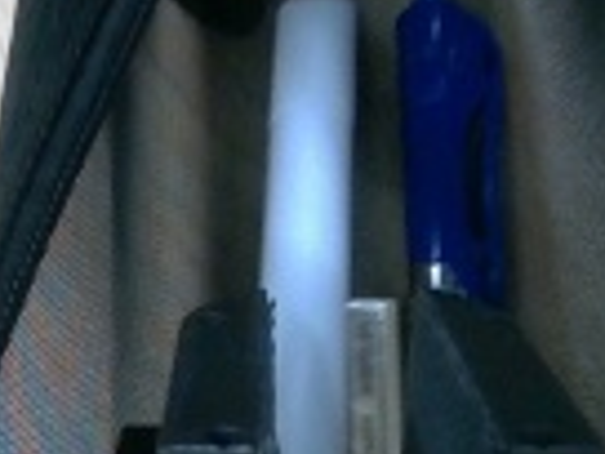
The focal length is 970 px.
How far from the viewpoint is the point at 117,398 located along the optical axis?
0.501ft

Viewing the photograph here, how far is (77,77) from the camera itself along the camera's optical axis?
0.09 meters

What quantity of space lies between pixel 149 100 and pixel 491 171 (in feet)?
0.19

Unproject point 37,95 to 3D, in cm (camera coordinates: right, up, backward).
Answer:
(-2.5, 1.2, -9.3)

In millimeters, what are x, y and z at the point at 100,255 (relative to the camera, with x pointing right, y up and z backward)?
(-34, -5, -161)

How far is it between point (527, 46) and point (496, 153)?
2.2 cm

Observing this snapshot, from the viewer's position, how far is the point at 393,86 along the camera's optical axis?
166 mm

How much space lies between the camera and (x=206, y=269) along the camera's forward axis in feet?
0.53

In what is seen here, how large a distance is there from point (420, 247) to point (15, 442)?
0.232ft

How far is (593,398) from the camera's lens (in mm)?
151

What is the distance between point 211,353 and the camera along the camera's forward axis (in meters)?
0.09

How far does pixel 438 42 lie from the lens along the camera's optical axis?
161 mm

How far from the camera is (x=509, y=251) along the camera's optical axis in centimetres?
15.8

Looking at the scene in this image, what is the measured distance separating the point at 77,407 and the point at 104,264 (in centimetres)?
2.4

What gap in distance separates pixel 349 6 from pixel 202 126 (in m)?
0.03

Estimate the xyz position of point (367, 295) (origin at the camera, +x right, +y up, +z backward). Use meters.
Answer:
(0.010, -0.011, -0.154)

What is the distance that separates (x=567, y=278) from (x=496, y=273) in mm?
13

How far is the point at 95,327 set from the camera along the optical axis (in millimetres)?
157
